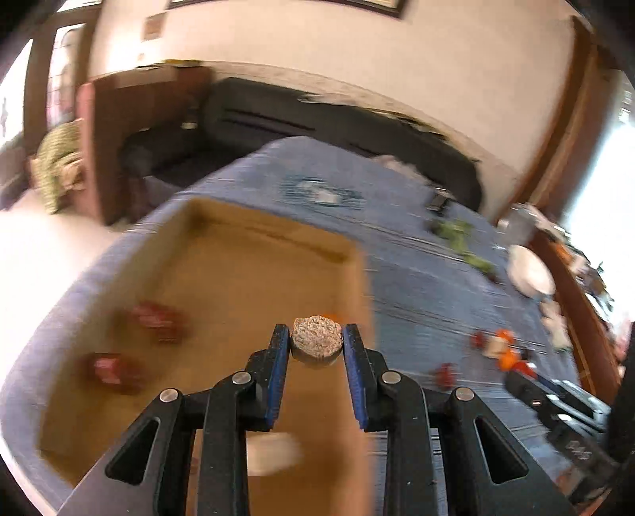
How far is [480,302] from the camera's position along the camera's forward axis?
1.071 feet

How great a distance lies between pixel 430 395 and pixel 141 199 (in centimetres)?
143.9

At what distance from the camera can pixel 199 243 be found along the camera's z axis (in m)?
0.244

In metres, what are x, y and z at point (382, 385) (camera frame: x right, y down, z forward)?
(0.021, 0.038, 0.070)

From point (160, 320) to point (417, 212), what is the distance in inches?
19.85

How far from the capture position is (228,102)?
1.171 m

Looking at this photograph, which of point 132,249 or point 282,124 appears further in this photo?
point 282,124

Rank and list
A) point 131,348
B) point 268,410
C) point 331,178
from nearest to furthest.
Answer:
point 268,410, point 131,348, point 331,178

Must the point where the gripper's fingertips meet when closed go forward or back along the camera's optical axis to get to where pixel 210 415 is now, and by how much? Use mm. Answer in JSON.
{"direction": "back", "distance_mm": 77}

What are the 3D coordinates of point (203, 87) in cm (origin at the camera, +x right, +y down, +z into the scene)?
(-74.6, -118.4, 115.3)

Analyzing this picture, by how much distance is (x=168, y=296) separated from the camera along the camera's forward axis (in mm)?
186

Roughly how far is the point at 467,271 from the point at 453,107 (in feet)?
4.490

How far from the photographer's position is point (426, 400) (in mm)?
65

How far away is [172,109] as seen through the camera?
103.9 cm

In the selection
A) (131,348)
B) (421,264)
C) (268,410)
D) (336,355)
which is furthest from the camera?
(421,264)

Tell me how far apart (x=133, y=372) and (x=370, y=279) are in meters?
0.264

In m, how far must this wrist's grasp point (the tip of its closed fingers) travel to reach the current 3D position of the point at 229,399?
0.073

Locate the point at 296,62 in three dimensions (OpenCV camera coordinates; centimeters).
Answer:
(-12.8, -130.4, 114.2)

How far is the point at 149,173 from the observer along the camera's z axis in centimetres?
94.3

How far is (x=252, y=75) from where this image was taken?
1226mm

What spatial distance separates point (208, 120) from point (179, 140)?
25.9 cm

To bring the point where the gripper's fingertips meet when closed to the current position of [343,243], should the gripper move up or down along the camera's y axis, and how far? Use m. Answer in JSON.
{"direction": "up", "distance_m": 0.062}

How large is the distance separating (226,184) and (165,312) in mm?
245

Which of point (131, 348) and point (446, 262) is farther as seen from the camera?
point (446, 262)

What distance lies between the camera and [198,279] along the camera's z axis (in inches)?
8.32

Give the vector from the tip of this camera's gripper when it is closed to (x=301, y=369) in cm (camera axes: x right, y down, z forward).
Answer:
(-1.2, 4.6, 5.1)

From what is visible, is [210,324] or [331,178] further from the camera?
[331,178]
